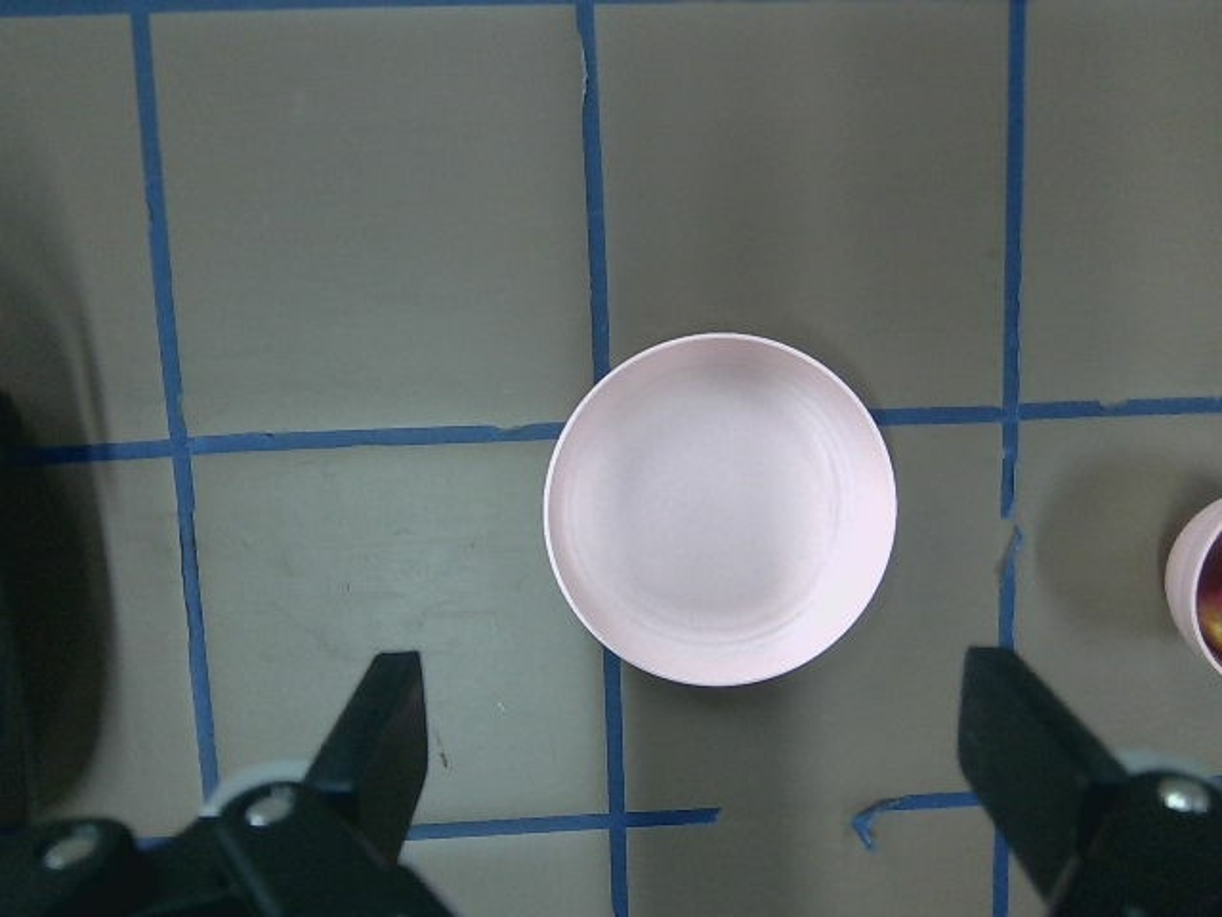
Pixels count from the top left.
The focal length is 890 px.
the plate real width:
20 cm
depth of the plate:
52 cm
